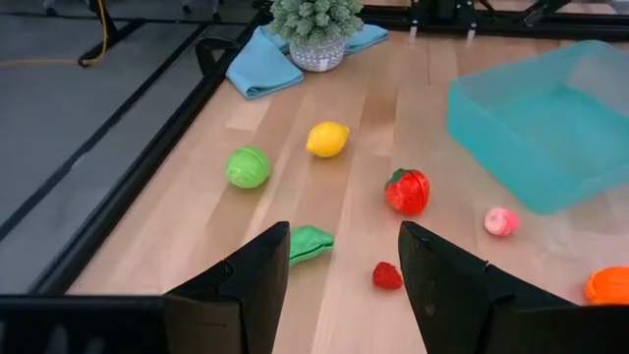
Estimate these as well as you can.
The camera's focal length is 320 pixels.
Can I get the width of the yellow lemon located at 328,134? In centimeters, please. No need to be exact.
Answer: 4
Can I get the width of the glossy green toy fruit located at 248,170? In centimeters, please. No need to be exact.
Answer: 5
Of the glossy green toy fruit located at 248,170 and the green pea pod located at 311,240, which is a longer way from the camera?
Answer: glossy green toy fruit
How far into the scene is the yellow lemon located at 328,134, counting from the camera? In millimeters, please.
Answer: 380
